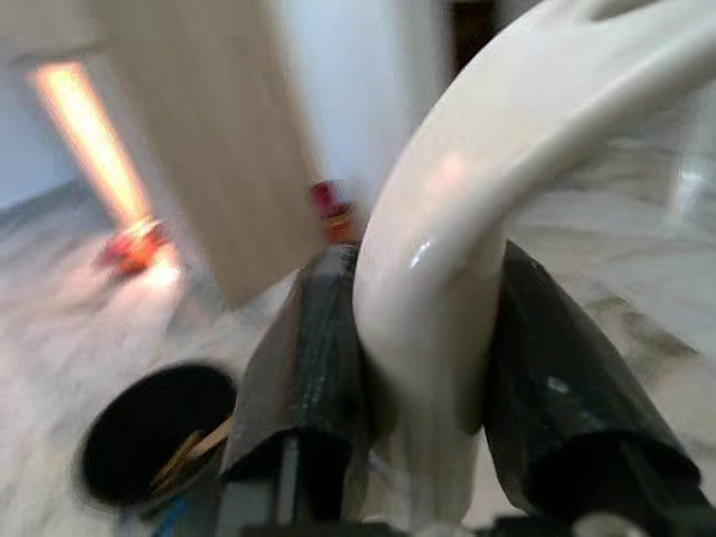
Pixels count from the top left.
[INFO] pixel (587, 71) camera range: 7.5 cm
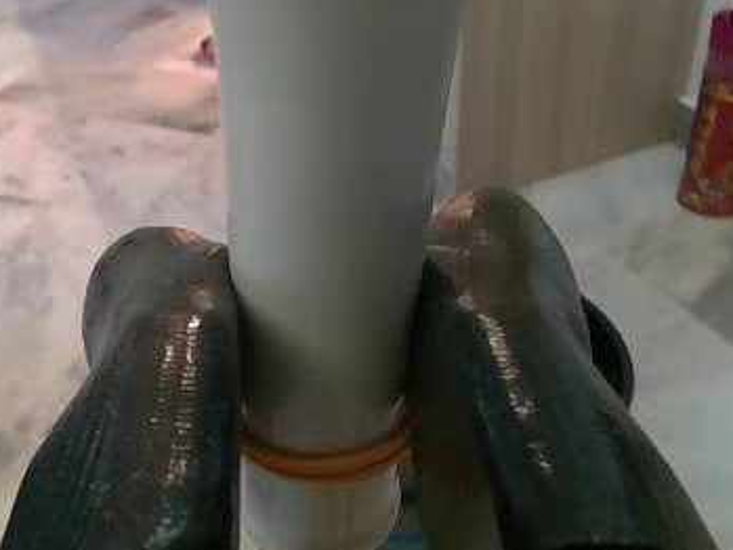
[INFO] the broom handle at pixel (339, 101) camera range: 6.8 cm
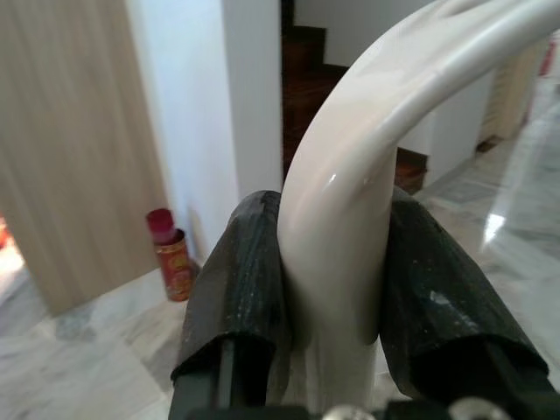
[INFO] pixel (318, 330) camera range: 6.8 cm
